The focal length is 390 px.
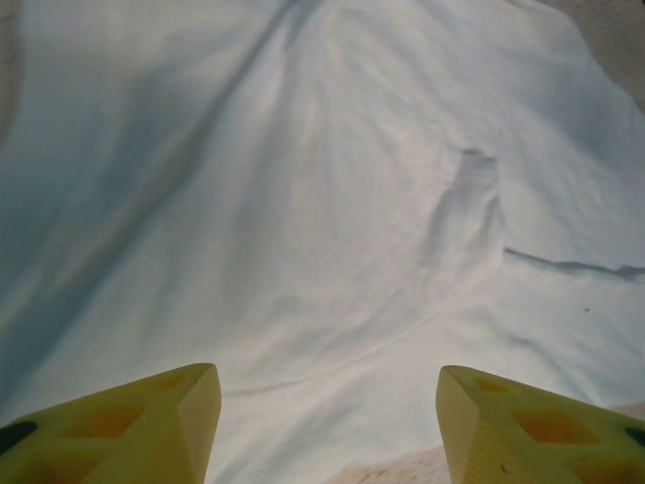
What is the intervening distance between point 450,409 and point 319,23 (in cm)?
18.9

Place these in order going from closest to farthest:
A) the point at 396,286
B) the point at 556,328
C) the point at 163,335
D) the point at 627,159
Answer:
1. the point at 163,335
2. the point at 396,286
3. the point at 556,328
4. the point at 627,159

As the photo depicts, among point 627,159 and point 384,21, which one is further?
point 627,159

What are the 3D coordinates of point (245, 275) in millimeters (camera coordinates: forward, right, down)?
(163, -32, 14)

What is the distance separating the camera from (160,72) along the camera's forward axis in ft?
0.49

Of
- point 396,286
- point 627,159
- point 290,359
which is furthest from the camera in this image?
point 627,159

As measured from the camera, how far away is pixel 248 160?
0.17m

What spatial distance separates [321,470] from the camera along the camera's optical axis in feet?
0.57

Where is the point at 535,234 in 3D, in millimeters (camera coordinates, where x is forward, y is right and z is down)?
(314, 172, -6)

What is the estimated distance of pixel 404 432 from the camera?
209 mm

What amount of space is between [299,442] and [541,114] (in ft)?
1.08

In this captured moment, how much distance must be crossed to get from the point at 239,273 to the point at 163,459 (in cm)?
9.9

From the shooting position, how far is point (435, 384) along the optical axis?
0.742ft

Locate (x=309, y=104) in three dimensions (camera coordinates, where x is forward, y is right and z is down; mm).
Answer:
(191, -6, -67)

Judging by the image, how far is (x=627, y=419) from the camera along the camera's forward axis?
0.07 metres

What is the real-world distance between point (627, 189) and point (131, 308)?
53.8 cm

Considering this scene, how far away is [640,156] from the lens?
1.619 ft

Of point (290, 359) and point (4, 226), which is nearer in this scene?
point (4, 226)

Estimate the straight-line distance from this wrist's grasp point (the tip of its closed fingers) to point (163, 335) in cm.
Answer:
7.7

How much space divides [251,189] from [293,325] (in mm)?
62

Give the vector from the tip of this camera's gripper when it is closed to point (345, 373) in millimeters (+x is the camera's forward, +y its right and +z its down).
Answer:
(95, 10, 29)

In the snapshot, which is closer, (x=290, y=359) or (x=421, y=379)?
(x=290, y=359)

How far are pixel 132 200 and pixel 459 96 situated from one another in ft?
0.73

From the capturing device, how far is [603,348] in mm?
377

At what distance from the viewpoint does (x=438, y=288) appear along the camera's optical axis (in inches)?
9.29

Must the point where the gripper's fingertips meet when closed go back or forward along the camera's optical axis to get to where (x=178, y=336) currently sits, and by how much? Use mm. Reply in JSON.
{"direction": "forward", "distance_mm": 52}

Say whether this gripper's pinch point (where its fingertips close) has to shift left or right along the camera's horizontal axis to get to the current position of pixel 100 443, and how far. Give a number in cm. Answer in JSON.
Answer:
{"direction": "left", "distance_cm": 3.5}
